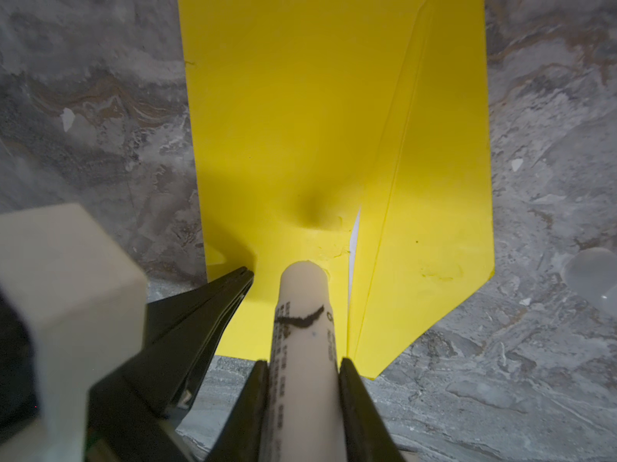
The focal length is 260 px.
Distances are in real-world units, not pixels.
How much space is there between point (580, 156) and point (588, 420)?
8.06 inches

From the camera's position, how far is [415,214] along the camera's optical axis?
0.479 feet

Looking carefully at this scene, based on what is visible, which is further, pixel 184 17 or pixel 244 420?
pixel 184 17

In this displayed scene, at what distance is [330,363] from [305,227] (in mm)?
81

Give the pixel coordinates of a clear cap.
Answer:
[614, 282]

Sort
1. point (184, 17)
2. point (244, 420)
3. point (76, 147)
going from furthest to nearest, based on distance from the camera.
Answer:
point (76, 147)
point (184, 17)
point (244, 420)

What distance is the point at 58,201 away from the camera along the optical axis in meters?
0.160

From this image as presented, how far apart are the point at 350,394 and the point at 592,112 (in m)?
0.157

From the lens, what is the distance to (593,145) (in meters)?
0.127

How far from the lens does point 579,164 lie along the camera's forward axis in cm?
13.0

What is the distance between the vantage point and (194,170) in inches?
5.72

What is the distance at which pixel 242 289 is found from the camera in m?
0.149

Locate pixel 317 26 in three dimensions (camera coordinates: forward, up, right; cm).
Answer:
(11.3, 8.5, 0.4)

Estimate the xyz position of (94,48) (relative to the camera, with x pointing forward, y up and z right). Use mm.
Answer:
(122, 85, -105)

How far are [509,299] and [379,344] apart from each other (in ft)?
0.285

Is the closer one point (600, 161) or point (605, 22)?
point (605, 22)

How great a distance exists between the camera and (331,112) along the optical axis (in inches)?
4.99

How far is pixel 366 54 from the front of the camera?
0.116m

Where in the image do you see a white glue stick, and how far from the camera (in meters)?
(304, 320), 0.098 meters
